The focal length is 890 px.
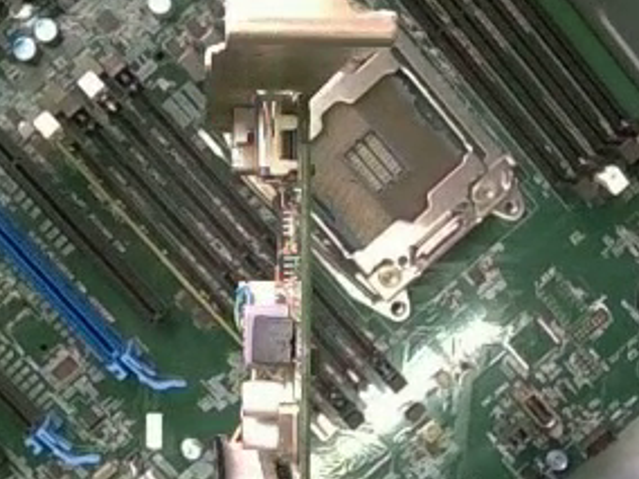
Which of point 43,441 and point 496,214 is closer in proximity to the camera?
point 43,441

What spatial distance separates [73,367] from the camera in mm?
317

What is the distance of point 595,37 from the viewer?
0.338 m

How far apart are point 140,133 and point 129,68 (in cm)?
2.4

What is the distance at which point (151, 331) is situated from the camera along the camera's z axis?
32.0cm

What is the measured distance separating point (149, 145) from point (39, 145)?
3.9 cm

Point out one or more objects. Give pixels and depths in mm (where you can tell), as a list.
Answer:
- CPU socket (403, 192): 329 mm
- gpu (273, 340)

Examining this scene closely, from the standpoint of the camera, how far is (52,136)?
294 mm

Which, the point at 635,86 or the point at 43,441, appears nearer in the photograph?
the point at 43,441

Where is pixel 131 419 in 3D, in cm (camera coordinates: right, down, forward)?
(-7.0, 6.7, 32.2)

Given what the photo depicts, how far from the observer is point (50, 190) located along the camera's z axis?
12.06 inches

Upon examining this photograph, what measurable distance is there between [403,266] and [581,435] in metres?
0.098

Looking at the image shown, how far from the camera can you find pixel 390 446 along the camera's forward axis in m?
0.339

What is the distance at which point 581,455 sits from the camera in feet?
1.152

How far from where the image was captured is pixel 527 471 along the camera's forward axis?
349 mm

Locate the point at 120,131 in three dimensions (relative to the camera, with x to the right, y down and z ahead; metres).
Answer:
(-0.071, -0.038, 0.311)

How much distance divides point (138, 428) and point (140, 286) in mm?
54
